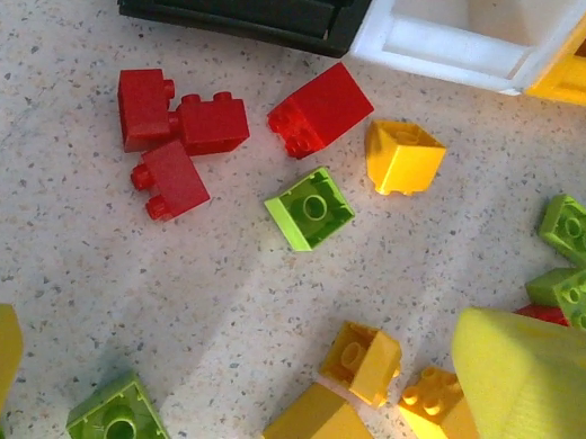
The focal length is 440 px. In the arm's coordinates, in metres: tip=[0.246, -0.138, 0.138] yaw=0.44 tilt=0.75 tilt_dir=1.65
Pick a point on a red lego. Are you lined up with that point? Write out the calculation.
Red lego: pixel (327, 106)
Going straight down, the gripper lands at: (153, 292)
Gap right in the image ≈ 0.079 m
Gap up in the image ≈ 0.092 m
Image right, in the arm's axes = (cos(yaw), sin(yaw)) = (cos(0.44), sin(0.44)) = (0.905, 0.426)
Image up, in the arm's axes = (-sin(yaw), cos(yaw)) = (-0.426, 0.905)
Move = gap right × image right + gap up × image up = 0.079 × (0.905, 0.426) + 0.092 × (-0.426, 0.905) = (0.032, 0.117) m
Target = tip + move = (0.246, -0.138) + (0.032, 0.117) = (0.278, -0.021) m
Length of the move = √(0.032² + 0.117²) = 0.121 m
Lined up (within 0.02 m)? 0.121 ≥ 0.02, so no
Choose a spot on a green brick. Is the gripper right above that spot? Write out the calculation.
Green brick: pixel (120, 411)
Going straight down, the gripper lands at: (153, 292)
Gap right in the image ≈ -0.015 m
Gap up in the image ≈ -0.047 m
Image right, in the arm's axes = (cos(yaw), sin(yaw)) = (cos(0.44), sin(0.44)) = (0.905, 0.426)
Image up, in the arm's axes = (-sin(yaw), cos(yaw)) = (-0.426, 0.905)
Move = gap right × image right + gap up × image up = -0.015 × (0.905, 0.426) + (-0.047) × (-0.426, 0.905) = (0.006, -0.049) m
Target = tip + move = (0.246, -0.138) + (0.006, -0.049) = (0.252, -0.187) m
Length of the move = √(0.006² + (-0.049)²) = 0.049 m
Lined up (within 0.02 m)? 0.049 ≥ 0.02, so no
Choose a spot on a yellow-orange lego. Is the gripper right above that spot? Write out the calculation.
Yellow-orange lego: pixel (405, 157)
Going straight down, the gripper lands at: (153, 292)
Gap right in the image ≈ 0.127 m
Gap up in the image ≈ 0.071 m
Image right, in the arm's axes = (cos(yaw), sin(yaw)) = (cos(0.44), sin(0.44)) = (0.905, 0.426)
Image up, in the arm's axes = (-sin(yaw), cos(yaw)) = (-0.426, 0.905)
Move = gap right × image right + gap up × image up = 0.127 × (0.905, 0.426) + 0.071 × (-0.426, 0.905) = (0.085, 0.118) m
Target = tip + move = (0.246, -0.138) + (0.085, 0.118) = (0.331, -0.020) m
Length of the move = √(0.085² + 0.118²) = 0.145 m
Lined up (within 0.02 m)? 0.145 ≥ 0.02, so no
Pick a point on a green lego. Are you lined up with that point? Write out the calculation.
Green lego: pixel (312, 208)
Going straight down, the gripper lands at: (153, 292)
Gap right in the image ≈ 0.077 m
Gap up in the image ≈ 0.042 m
Image right, in the arm's axes = (cos(yaw), sin(yaw)) = (cos(0.44), sin(0.44)) = (0.905, 0.426)
Image up, in the arm's axes = (-sin(yaw), cos(yaw)) = (-0.426, 0.905)
Move = gap right × image right + gap up × image up = 0.077 × (0.905, 0.426) + 0.042 × (-0.426, 0.905) = (0.052, 0.071) m
Target = tip + move = (0.246, -0.138) + (0.052, 0.071) = (0.298, -0.067) m
Length of the move = √(0.052² + 0.071²) = 0.088 m
Lined up (within 0.02 m)? 0.088 ≥ 0.02, so no
